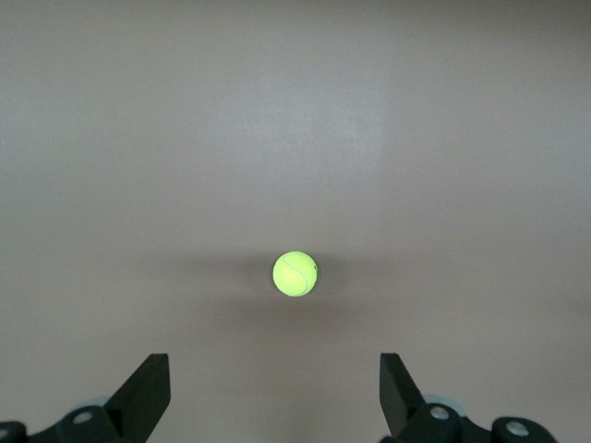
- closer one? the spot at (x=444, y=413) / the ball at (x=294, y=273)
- the spot at (x=444, y=413)
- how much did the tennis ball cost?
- i can't tell its price from a photo.
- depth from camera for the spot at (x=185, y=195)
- 54.7 centimetres
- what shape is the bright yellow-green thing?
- round, like a sphere
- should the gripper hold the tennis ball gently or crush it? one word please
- gently
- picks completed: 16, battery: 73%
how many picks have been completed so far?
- 16 picks
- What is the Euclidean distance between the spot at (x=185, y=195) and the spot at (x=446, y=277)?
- 42.6 centimetres
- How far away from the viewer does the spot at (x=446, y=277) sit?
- 56.2 centimetres
